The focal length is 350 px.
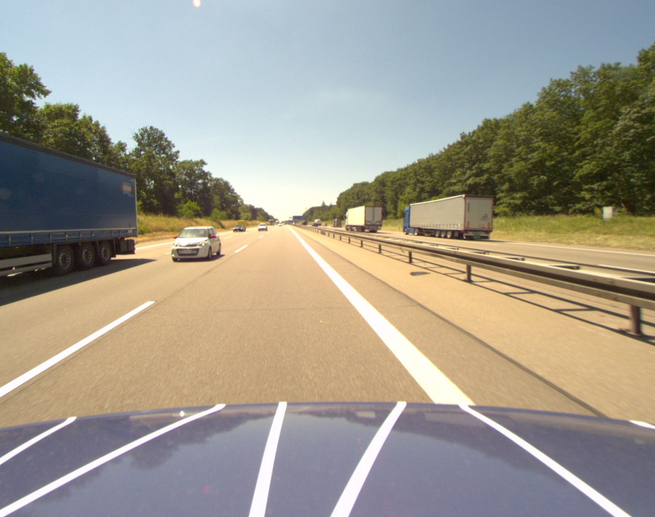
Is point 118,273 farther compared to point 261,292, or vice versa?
point 118,273

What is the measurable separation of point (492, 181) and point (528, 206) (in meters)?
9.54

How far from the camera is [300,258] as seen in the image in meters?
15.6

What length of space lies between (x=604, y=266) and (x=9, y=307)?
18222 mm

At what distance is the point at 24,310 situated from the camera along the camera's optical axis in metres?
6.57

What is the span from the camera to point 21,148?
8.20 metres

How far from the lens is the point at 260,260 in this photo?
49.3 ft

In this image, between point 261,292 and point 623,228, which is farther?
point 623,228

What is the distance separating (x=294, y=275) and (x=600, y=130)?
58954mm

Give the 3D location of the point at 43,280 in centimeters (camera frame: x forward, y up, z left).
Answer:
(1027, -75, 914)

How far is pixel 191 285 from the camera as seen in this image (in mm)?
9286

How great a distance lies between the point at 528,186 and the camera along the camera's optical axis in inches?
2333

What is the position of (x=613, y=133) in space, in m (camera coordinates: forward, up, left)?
(43.14, 14.34, -31.78)

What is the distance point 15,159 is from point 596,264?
1998cm

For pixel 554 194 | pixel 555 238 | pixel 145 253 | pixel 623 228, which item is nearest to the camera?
pixel 145 253

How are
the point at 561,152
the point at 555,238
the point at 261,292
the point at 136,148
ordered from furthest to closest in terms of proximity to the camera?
the point at 136,148
the point at 561,152
the point at 555,238
the point at 261,292

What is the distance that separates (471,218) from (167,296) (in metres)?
28.8

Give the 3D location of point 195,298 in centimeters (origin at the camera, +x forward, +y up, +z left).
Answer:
(768, -89, 301)

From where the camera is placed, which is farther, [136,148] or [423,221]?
[136,148]

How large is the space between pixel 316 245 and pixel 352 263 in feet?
34.5

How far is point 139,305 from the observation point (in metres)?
6.95

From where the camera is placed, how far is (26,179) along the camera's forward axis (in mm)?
8533

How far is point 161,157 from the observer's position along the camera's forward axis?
6029 cm
